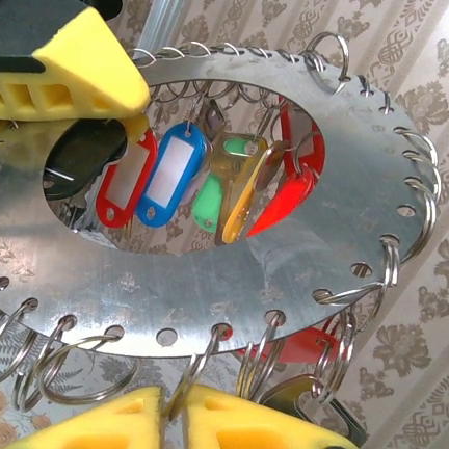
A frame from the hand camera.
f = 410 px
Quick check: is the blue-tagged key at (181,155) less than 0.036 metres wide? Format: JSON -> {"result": true}
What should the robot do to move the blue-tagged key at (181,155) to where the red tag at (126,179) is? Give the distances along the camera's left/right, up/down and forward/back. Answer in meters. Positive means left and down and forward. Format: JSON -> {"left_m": 0.021, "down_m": 0.009, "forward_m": 0.001}
